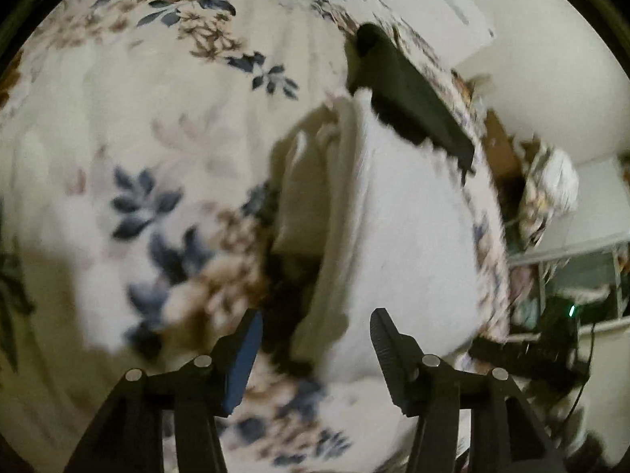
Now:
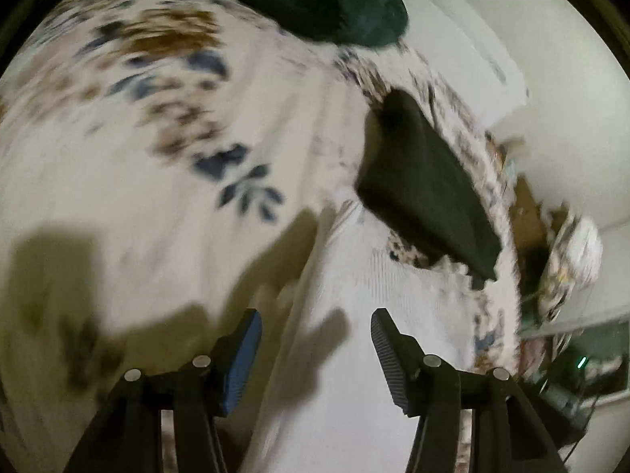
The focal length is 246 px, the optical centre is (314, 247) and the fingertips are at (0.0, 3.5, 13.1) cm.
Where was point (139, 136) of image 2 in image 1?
[182, 45]
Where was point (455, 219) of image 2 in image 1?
[431, 117]
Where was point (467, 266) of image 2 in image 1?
[446, 151]
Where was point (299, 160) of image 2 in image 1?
[304, 65]
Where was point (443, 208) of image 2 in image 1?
[421, 108]
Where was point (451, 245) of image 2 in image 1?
[431, 134]
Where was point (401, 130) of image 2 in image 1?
[376, 50]
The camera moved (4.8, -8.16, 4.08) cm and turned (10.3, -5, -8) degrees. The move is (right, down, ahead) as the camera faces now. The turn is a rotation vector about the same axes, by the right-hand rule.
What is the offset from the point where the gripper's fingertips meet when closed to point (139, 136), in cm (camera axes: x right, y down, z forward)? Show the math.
Match in image 1: (182, 45)
Lens distortion: too large to triangulate
Depth ~ 13.5 cm
Right of the camera ~ -13.1 cm
Down from the camera ~ -8.3 cm
Offset = (right, down, depth) - fingertips = (-13.1, -8.3, 13.5) - (0.0, 3.5, 13.1) = (-13.1, -11.8, 0.4) cm
Between the fingers? no
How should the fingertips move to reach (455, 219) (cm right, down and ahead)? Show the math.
Match in image 1: (431, 117)
Lens distortion: too large to triangulate
Depth ~ 28.9 cm
Right of the camera ~ 18.7 cm
Down from the camera ~ -3.8 cm
Offset = (right, down, depth) - fingertips = (18.7, -3.8, 28.9) - (0.0, 3.5, 13.1) = (18.7, -7.3, 15.8) cm
Between the fingers? no
